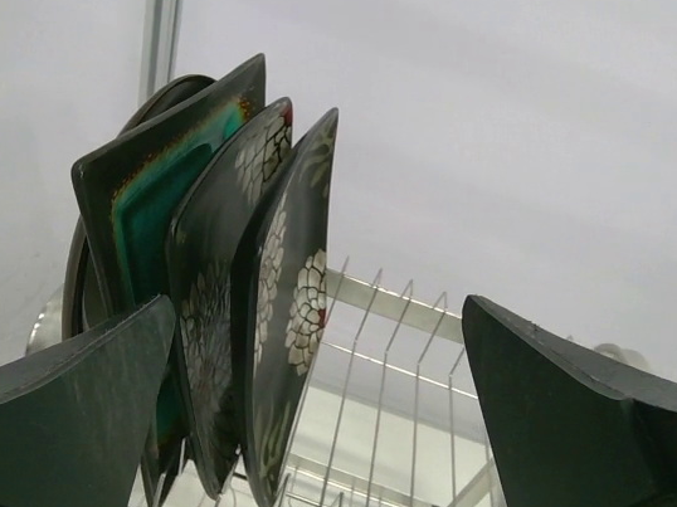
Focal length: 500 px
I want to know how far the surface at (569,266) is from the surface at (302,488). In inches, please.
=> Approx. 17.6 inches
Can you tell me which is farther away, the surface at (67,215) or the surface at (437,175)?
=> The surface at (437,175)
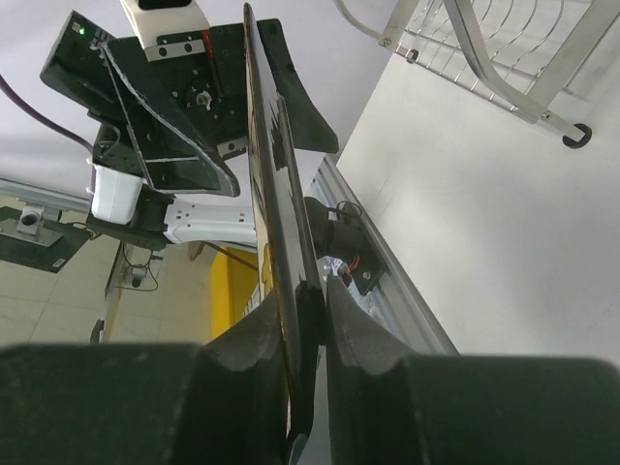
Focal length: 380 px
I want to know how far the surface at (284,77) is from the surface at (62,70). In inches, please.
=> Approx. 6.9 inches
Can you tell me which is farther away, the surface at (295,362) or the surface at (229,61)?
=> The surface at (229,61)
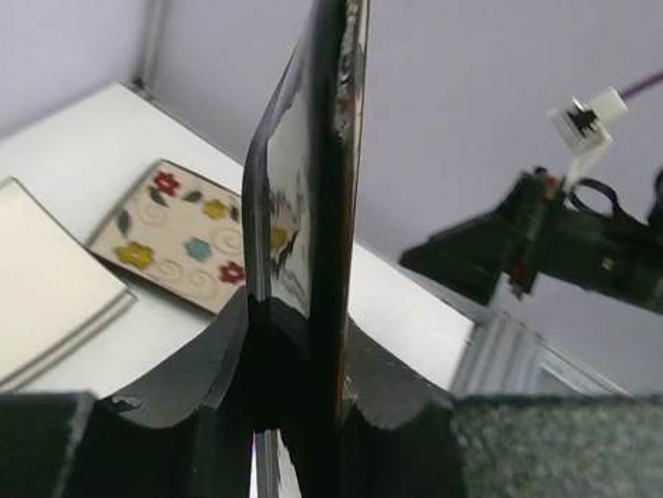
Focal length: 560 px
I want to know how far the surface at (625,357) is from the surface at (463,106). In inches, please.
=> Approx. 17.8 inches
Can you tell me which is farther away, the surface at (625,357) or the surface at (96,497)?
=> The surface at (625,357)
